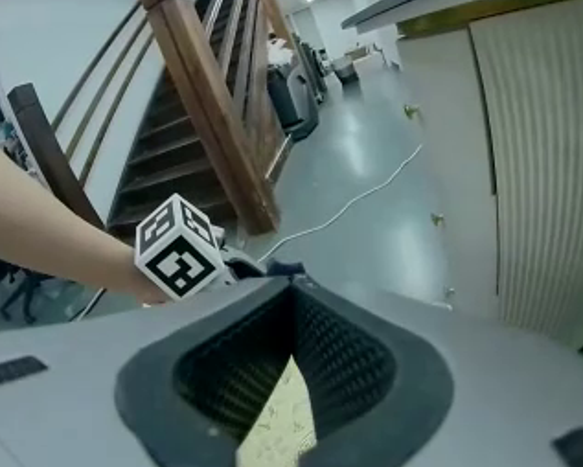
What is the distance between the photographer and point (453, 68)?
0.260m

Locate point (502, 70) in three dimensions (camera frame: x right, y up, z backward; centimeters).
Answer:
(22.9, 15.5, -21.7)

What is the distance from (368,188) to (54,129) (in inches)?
84.38

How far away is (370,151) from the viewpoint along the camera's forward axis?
66.04 inches

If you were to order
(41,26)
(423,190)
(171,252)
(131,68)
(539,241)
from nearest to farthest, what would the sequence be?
(171,252) → (539,241) → (423,190) → (41,26) → (131,68)

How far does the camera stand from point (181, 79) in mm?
968

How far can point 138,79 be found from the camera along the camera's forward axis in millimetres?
2272

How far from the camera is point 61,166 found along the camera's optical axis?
5.164ft

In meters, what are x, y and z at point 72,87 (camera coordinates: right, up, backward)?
(-1.764, 1.020, -1.657)

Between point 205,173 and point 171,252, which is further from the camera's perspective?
point 205,173

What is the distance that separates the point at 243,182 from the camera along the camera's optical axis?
1240mm

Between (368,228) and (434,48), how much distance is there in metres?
0.905

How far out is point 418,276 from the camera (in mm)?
867

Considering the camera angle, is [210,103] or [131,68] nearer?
[210,103]

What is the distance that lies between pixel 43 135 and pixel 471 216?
2.258 meters

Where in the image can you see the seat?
[280,456]

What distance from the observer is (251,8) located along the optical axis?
5.550 ft

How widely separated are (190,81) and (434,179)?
3.234ft
